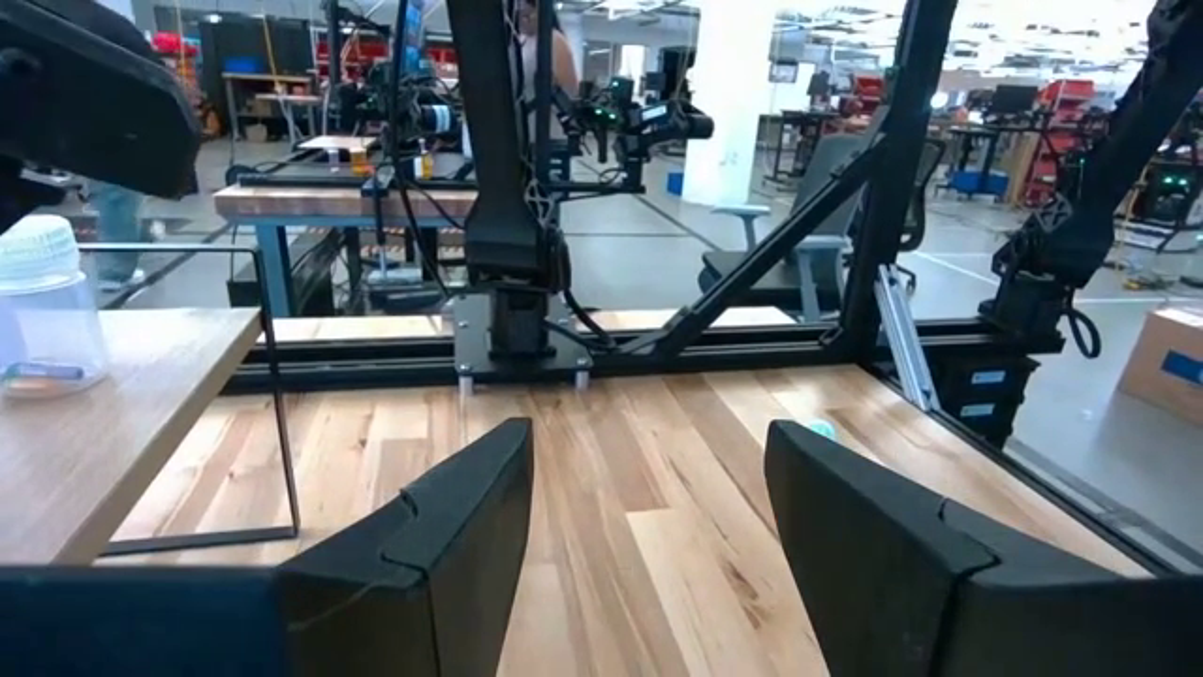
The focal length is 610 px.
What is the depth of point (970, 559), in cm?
6.1
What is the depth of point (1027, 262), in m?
0.72
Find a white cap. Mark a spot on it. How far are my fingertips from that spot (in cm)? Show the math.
Where the fingertips would meet: pixel (662, 450), depth ≈ 11.0 cm
White cap: pixel (40, 251), depth ≈ 21.8 cm
Ahead = object depth - fingertip depth = 21.8 - 11.0 = 10.8 cm
Right of the fingertips ≈ -21.5 cm
Down from the fingertips ≈ -5.3 cm
Straight-line distance = √(ahead² + right² + down²) = √(10.8² + (-21.5)² + (-5.3)²) = 24.6 cm
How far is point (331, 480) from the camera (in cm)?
43.3
